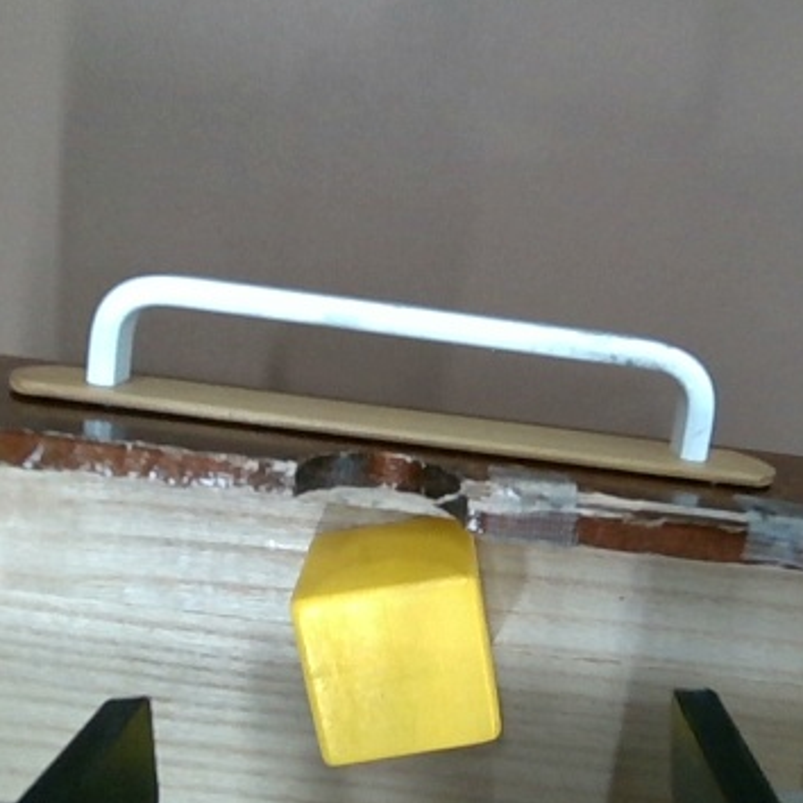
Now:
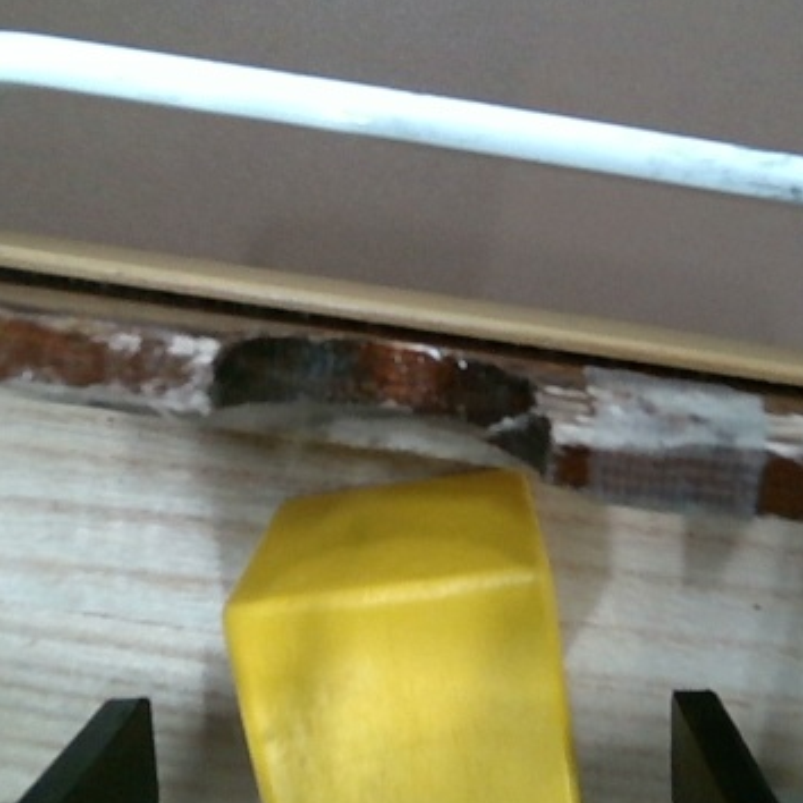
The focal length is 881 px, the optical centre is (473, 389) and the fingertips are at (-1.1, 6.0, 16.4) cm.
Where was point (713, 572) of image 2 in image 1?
[592, 576]
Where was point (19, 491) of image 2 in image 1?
[144, 532]
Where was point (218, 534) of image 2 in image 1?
[273, 557]
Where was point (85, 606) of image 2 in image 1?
[185, 606]
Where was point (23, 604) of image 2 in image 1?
[145, 606]
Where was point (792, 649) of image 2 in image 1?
[646, 625]
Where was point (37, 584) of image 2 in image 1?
[154, 592]
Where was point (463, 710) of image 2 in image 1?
[428, 658]
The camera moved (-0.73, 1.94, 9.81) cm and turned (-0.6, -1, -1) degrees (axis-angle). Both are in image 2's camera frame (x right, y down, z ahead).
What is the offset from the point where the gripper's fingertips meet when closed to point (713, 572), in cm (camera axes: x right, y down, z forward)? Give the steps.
In image 1: (592, 576)
Lens distortion: small
Corrected for the turn = (592, 576) rotated by (0.6, 1, 1) degrees = (604, 569)
Parallax in x = 604 - 713 = -109 px
Pixels from centre = 604 - 473 = 131 px
Depth = (focal length * move right - pixels from centre * move ahead) / parallax = (881 * (-0.73) - 131 * 9.81) / (-109) = (-643.13 - 1285.11) / (-109) = -1928.24 / (-109) = 17.7 cm
Right of the camera = (x - centre x) * depth / focal length = (713 - 473) * 17.7 / 881 = 4.8 cm
Down from the camera = (y - centre y) * depth / focal length = (572 - 389) * 17.7 / 881 = 3.7 cm
From the fingertips = (right, down, depth) - fingertips = (4.8, 3.7, 17.7) - (-1.1, 6.0, 16.4) = (5.9, -2.3, 1.3) cm
Between the fingers? no
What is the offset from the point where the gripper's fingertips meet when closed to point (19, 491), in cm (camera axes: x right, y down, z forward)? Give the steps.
In image 1: (144, 532)
Lens distortion: small
Corrected for the turn = (144, 532) rotated by (0.6, 1, 1) degrees = (160, 516)
Parallax in x = 160 - 19 = 141 px
Pixels from centre = 160 - 473 = -313 px
Depth = (focal length * move right - pixels from centre * move ahead) / parallax = (881 * (-0.73) - (-313) * 9.81) / 141 = (-643.13 - (-3070.53)) / 141 = 2427.4 / 141 = 17.2 cm
Right of the camera = (x - centre x) * depth / focal length = (19 - 473) * 17.2 / 881 = -8.9 cm
Down from the camera = (y - centre y) * depth / focal length = (491 - 389) * 17.2 / 881 = 2.0 cm
From the fingertips = (right, down, depth) - fingertips = (-8.9, 2.0, 17.2) - (-1.1, 6.0, 16.4) = (-7.8, -4.0, 0.8) cm
Between the fingers? no
